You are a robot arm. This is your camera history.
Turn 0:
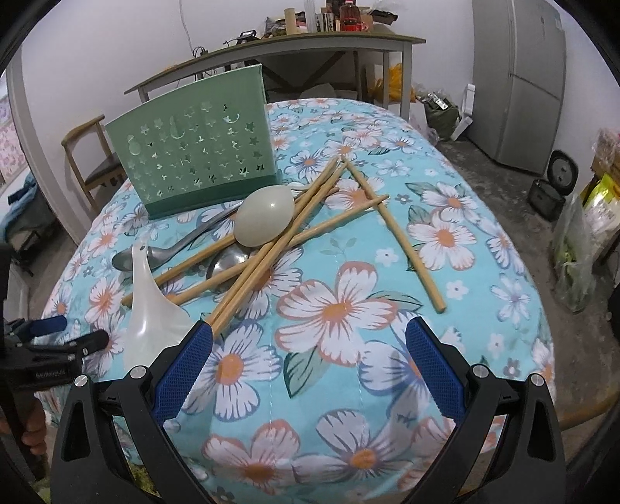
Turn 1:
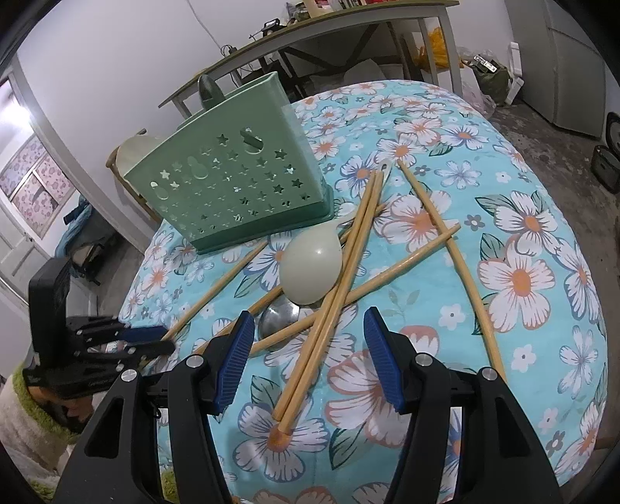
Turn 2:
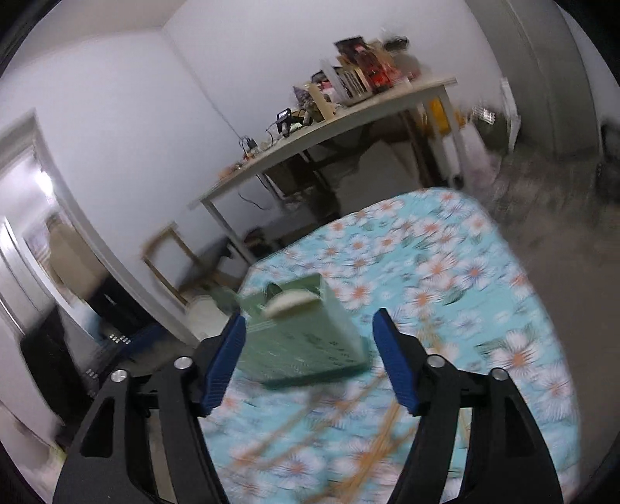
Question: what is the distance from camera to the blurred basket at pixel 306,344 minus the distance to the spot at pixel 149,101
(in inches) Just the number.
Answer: -41.5

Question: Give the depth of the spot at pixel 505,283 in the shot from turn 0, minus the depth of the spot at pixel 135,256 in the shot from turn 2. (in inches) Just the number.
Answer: -40.4

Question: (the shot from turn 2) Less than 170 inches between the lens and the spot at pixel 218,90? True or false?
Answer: True

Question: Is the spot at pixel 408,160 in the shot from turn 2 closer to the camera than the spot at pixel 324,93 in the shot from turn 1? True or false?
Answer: False

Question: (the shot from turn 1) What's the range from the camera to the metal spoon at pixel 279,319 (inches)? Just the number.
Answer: 7.1

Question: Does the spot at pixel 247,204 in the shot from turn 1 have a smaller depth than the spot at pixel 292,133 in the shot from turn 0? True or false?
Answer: True

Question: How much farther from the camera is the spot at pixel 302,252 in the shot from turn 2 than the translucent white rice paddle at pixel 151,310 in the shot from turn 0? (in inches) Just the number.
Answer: 16.9

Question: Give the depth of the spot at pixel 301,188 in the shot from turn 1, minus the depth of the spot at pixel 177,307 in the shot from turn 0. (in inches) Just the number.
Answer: 1.9

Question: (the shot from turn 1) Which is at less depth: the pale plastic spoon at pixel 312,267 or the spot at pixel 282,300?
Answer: pale plastic spoon at pixel 312,267

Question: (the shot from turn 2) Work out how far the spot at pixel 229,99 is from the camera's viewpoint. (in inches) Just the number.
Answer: 73.1

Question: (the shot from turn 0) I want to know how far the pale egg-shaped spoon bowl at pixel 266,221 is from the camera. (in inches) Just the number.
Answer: 7.1

